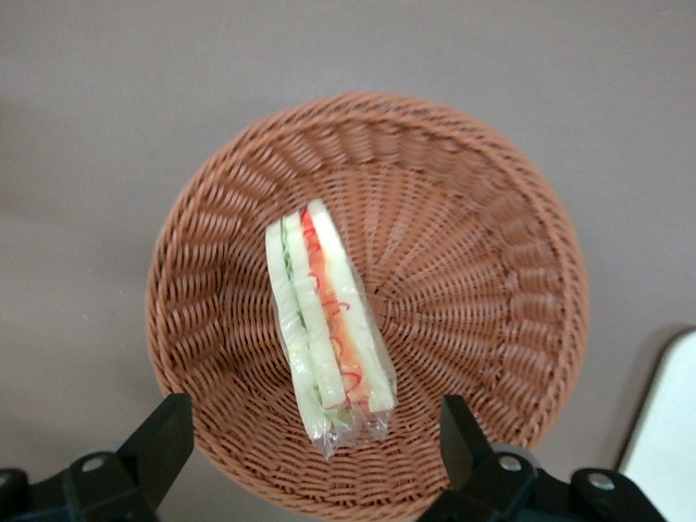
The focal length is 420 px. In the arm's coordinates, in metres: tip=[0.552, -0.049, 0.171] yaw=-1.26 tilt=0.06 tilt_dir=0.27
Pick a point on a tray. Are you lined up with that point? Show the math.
Tray: pixel (669, 436)
Spot straight below the gripper: (326, 354)
Error right in the image ≈ 0.277 m
Error up in the image ≈ -0.110 m
Image right, in the arm's axes = (cos(yaw), sin(yaw)) = (cos(-1.26), sin(-1.26)) = (0.306, -0.952)
Image up, in the arm's axes = (-sin(yaw), cos(yaw)) = (0.952, 0.306)
Move = error right × image right + error up × image up = 0.277 × (0.306, -0.952) + (-0.110) × (0.952, 0.306) = (-0.020, -0.297) m
Goal = tip + move = (0.552, -0.049) + (-0.020, -0.297) = (0.532, -0.346) m
Distance to move = √((-0.020)² + (-0.297)²) = 0.298 m
Lined up (within 0.02 m)? 0.298 ≥ 0.02, so no
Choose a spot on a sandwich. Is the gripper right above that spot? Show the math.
Sandwich: pixel (327, 315)
Spot straight below the gripper: (326, 354)
Error right in the image ≈ 0.000 m
Error up in the image ≈ 0.017 m
Image right, in the arm's axes = (cos(yaw), sin(yaw)) = (cos(-1.26), sin(-1.26)) = (0.306, -0.952)
Image up, in the arm's axes = (-sin(yaw), cos(yaw)) = (0.952, 0.306)
Move = error right × image right + error up × image up = 0.000 × (0.306, -0.952) + 0.017 × (0.952, 0.306) = (0.016, 0.005) m
Goal = tip + move = (0.552, -0.049) + (0.016, 0.005) = (0.568, -0.044) m
Distance to move = √(0.016² + 0.005²) = 0.017 m
Lined up (within 0.02 m)? 0.017 < 0.02, so yes
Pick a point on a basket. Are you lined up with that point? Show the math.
Basket: pixel (479, 273)
Spot straight below the gripper: (326, 354)
Error right in the image ≈ 0.109 m
Error up in the image ≈ 0.030 m
Image right, in the arm's axes = (cos(yaw), sin(yaw)) = (cos(-1.26), sin(-1.26)) = (0.306, -0.952)
Image up, in the arm's axes = (-sin(yaw), cos(yaw)) = (0.952, 0.306)
Move = error right × image right + error up × image up = 0.109 × (0.306, -0.952) + 0.030 × (0.952, 0.306) = (0.062, -0.095) m
Goal = tip + move = (0.552, -0.049) + (0.062, -0.095) = (0.614, -0.144) m
Distance to move = √(0.062² + (-0.095)²) = 0.113 m
Lined up (within 0.02 m)? 0.113 ≥ 0.02, so no
